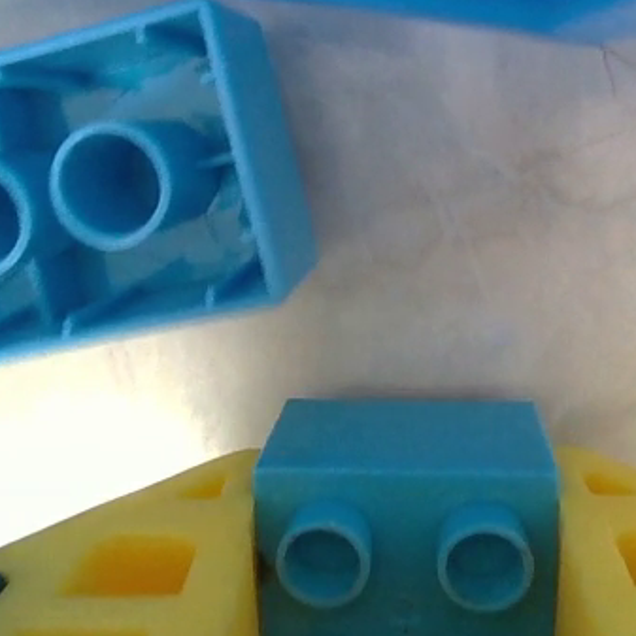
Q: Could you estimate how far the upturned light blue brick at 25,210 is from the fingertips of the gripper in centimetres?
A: 5.5 centimeters away.
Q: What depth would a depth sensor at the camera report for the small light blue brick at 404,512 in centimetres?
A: Maybe 7.4 centimeters.
